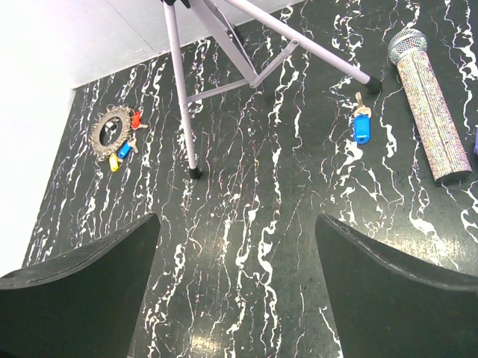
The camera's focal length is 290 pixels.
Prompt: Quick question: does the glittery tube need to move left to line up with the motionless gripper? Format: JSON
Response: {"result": true}

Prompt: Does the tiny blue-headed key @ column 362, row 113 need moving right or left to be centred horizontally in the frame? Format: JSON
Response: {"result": "left"}

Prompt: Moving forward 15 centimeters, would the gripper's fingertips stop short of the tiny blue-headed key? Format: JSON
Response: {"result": true}

